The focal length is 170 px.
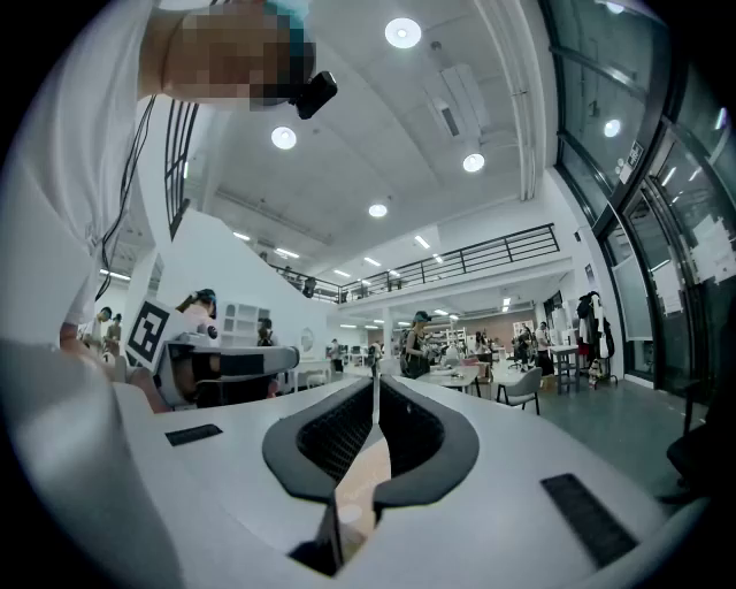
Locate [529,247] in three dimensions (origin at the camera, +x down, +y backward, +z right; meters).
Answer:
(-1.129, -3.457, 3.866)

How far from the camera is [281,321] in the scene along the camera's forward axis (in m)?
3.585

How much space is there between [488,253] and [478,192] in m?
1.861

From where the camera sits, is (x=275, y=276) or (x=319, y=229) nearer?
(x=275, y=276)

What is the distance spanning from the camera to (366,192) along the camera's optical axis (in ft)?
16.601

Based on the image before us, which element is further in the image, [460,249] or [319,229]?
[319,229]

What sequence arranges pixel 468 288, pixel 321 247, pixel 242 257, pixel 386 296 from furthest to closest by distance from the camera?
pixel 321 247 > pixel 386 296 > pixel 468 288 > pixel 242 257

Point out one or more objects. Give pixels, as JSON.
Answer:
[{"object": "tan strip", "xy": [369, 472]}]

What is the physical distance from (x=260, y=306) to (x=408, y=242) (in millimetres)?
5679

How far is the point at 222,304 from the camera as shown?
2.531 meters

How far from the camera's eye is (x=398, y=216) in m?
5.800

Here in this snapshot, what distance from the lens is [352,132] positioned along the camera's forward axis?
327.6 cm

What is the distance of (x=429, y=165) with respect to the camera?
4074 millimetres

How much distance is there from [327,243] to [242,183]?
4063 mm

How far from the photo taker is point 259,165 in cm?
371.3

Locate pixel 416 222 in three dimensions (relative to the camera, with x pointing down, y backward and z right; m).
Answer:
(-2.312, -5.410, 1.336)

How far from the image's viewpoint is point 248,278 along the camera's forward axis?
309.5 cm

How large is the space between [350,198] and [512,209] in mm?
4929
